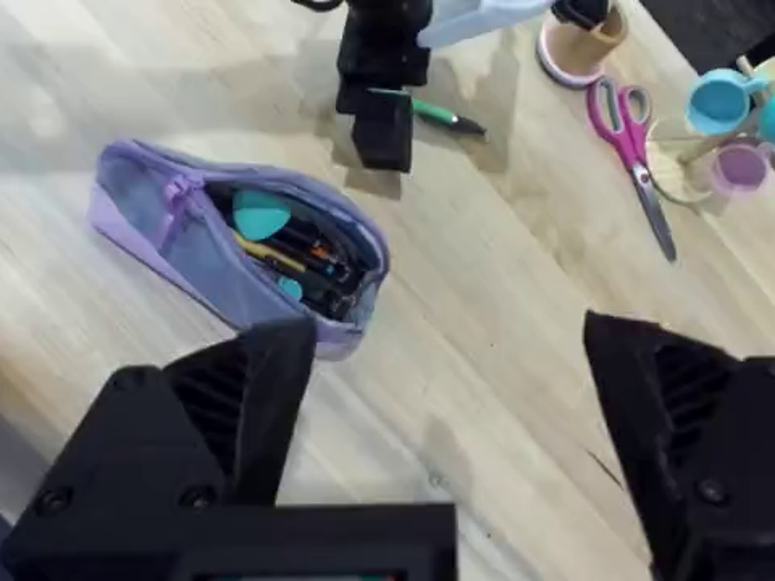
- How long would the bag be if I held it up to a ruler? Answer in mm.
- 213 millimeters.
